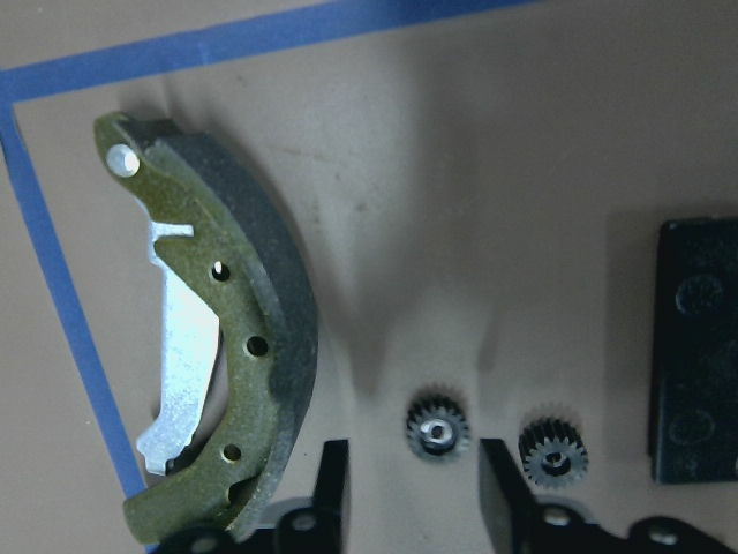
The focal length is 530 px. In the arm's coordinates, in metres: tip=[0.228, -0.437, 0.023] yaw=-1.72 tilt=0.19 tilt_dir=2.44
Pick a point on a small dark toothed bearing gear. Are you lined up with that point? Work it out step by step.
Small dark toothed bearing gear: pixel (436, 427)
Where the gripper would land: (416, 420)
Offset right in the picture: about 0.008 m
Offset up in the picture: about -0.003 m
Picture right, in the arm's axes = (cos(yaw), sin(yaw)) = (cos(-1.72), sin(-1.72)) = (-0.149, -0.989)
Picture up, in the arm's axes = (-sin(yaw), cos(yaw)) = (0.989, -0.149)
Move = offset right * picture right + offset up * picture up = 0.008 * (-0.149, -0.989) + (-0.003) * (0.989, -0.149) = (-0.004, -0.007) m
New position = tip + move = (0.228, -0.437) + (-0.004, -0.007) = (0.224, -0.444) m
Length of the move = sqrt((-0.004)^2 + (-0.007)^2) = 0.008 m
Lined up (within 0.02 m)? 0.008 < 0.02, so yes
